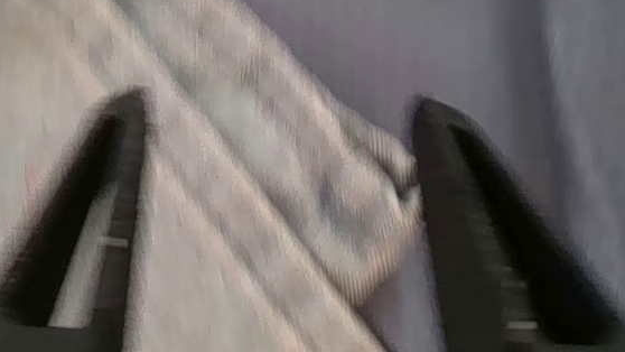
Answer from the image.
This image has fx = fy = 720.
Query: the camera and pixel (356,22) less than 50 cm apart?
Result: Yes
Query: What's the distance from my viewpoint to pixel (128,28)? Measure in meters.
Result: I'd estimate 0.210 m.
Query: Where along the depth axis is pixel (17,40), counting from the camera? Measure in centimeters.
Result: 21.6 cm from the camera.
